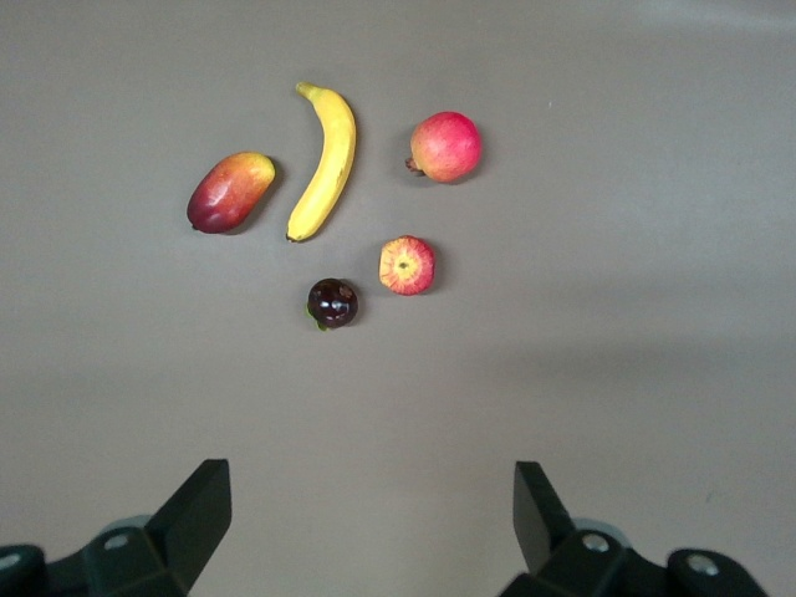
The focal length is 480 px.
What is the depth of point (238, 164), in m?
0.56
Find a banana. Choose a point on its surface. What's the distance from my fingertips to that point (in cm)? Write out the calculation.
Where the fingertips would meet: pixel (371, 486), depth ≈ 16.4 cm
Banana: pixel (314, 208), depth ≈ 56.9 cm
Forward = object depth - fingertip depth = 56.9 - 16.4 = 40.5 cm
Right of the fingertips ≈ -9.3 cm
Down from the fingertips ≈ -17.5 cm
Straight-line distance = √(forward² + right² + down²) = √(40.5² + (-9.3)² + (-17.5)²) = 45.1 cm
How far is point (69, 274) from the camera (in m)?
0.64
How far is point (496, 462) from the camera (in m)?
0.62
